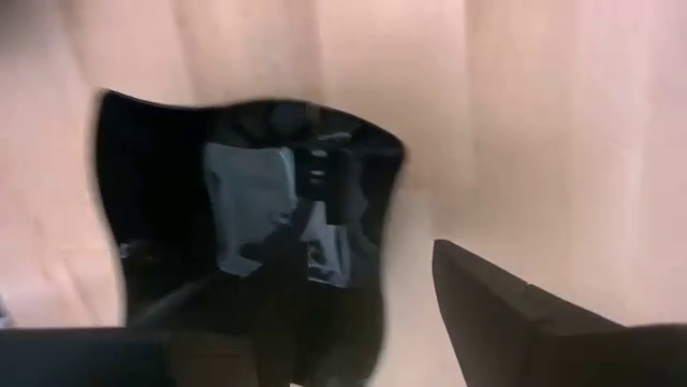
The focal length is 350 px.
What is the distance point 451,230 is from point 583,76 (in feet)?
0.189

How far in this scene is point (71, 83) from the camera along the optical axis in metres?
0.131

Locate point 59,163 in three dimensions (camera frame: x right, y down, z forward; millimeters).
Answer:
(-119, -13, 145)

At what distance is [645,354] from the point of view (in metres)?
0.041

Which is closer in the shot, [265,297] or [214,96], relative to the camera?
[265,297]

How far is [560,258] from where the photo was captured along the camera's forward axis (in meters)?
0.111

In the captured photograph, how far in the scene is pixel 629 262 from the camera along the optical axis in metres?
0.107

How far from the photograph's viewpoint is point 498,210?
0.111m

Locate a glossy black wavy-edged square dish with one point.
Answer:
(242, 225)

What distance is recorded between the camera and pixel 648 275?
10.8 cm

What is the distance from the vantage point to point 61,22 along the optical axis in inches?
4.88

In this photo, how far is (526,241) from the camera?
0.112m

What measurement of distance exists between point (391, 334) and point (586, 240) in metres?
0.075

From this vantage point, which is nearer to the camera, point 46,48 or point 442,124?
point 442,124

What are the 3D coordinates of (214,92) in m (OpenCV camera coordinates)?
(-0.044, -0.035, 0.120)

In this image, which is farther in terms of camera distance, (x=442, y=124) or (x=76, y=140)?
(x=76, y=140)

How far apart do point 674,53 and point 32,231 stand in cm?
24.8

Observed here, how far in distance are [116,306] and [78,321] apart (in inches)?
1.17
